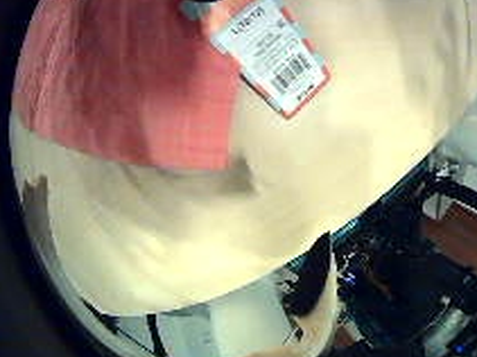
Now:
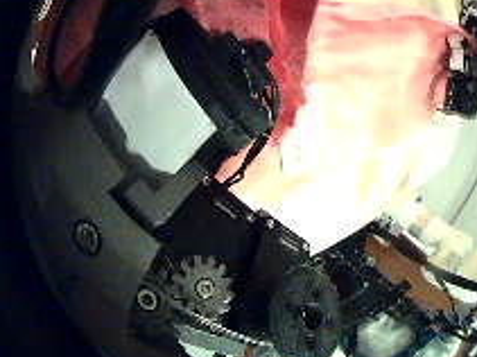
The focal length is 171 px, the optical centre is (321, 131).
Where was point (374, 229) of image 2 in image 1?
[426, 188]
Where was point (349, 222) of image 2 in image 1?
[377, 160]
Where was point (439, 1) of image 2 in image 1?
out of view
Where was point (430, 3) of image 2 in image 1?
out of view
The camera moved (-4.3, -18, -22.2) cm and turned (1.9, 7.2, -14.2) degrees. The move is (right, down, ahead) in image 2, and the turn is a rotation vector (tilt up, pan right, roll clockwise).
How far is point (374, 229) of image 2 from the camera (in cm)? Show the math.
Same point in image 1: (426, 188)
Lens distortion: too large to triangulate
Depth ≈ 54.5 cm
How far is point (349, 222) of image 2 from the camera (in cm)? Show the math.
Same point in image 1: (377, 160)
Lens distortion: too large to triangulate
Depth ≈ 38.5 cm
